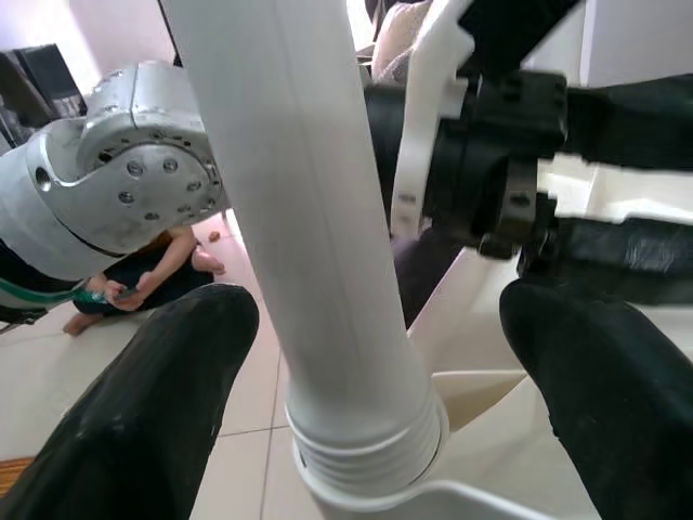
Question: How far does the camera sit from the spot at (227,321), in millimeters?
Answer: 90 millimeters.

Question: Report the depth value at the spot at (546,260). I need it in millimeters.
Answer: It's 129 millimeters away.

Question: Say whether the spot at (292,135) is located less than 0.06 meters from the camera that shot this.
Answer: no

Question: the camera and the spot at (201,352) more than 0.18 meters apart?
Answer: no

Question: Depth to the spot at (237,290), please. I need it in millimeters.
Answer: 107 millimeters.

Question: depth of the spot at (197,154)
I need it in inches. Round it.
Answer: Looks like 8 inches.

